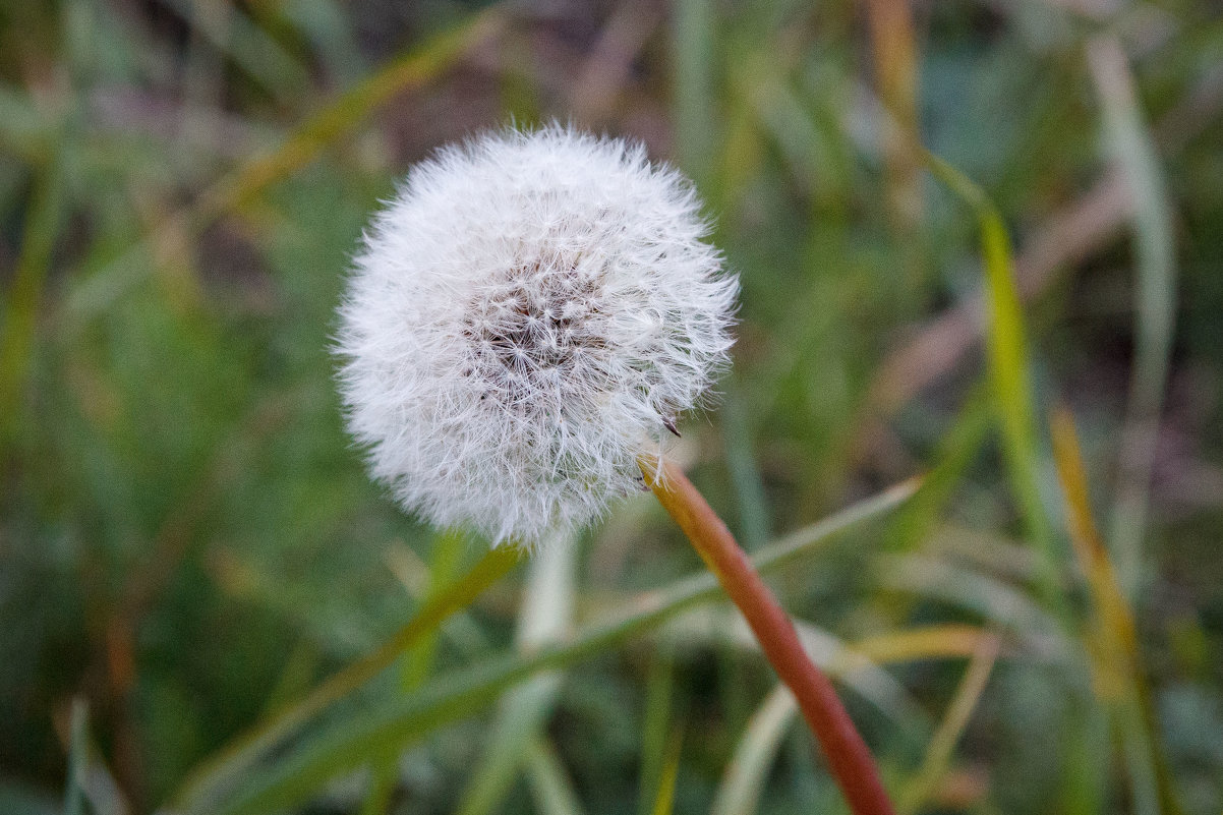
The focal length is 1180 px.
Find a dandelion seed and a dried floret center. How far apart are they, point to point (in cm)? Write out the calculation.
Dandelion seed: pixel (528, 328), depth: about 11.3 cm
Dried floret center: pixel (537, 331), depth: about 11.2 cm
Offset in the image plane: about 0.1 cm
Depth offset = 11.3 - 11.2 = 0.1 cm
Total distance = sqrt(offset in the image plane^2 + depth offset^2) = sqrt(0.1^2 + 0.1^2) = 0.1 cm
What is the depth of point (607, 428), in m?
0.105
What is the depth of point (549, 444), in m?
0.108
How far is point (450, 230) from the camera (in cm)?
11.5
